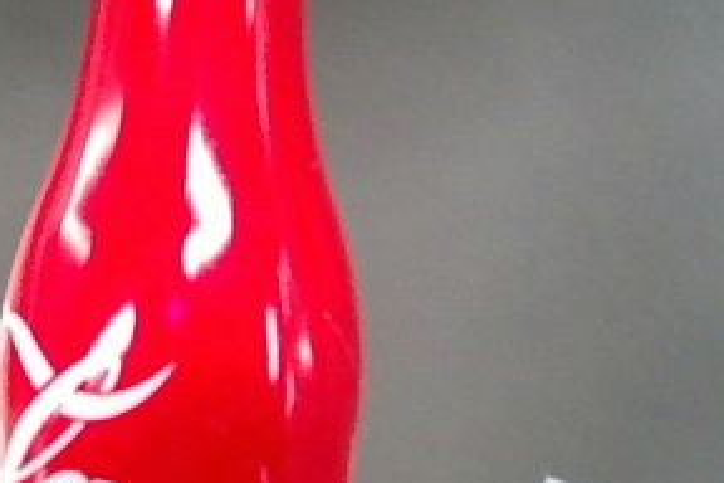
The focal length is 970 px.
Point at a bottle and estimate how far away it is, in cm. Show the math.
Pixel: (179, 343)
Endpoints: (11, 283), (350, 283)
Size in the image = 350 - 11 = 339 px
Physical size ≈ 4.1 cm
Depth = focal length * physical size / size in the image = 970 * 4.1 / 339 = 11.7 cm
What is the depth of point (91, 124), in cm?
11.2
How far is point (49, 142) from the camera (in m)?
0.38
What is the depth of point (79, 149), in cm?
11.2
